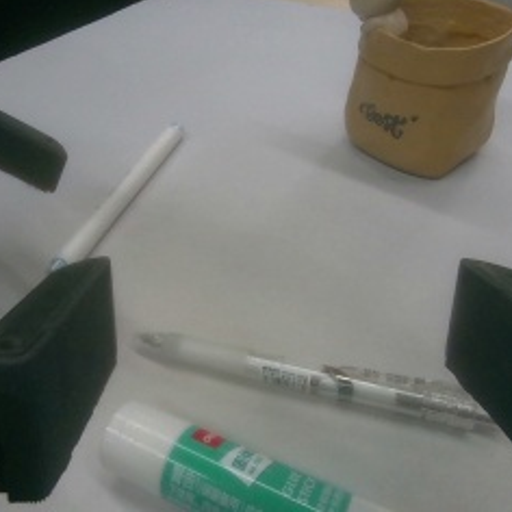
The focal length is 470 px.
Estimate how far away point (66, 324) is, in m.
0.073
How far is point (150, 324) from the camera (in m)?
0.222
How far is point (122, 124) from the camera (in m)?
0.360
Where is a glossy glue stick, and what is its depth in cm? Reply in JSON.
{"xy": [170, 454], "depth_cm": 15.2}
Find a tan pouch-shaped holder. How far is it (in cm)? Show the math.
Position in the image: (428, 72)
Endpoints: (358, 61), (493, 99)
Size in the image = √((493 − 358)² + (99 − 61)²) = 140 px
True size ≈ 7.3 cm
Depth = focal length × true size / size in the image = 470 × 7.3 / 140 = 24.5 cm
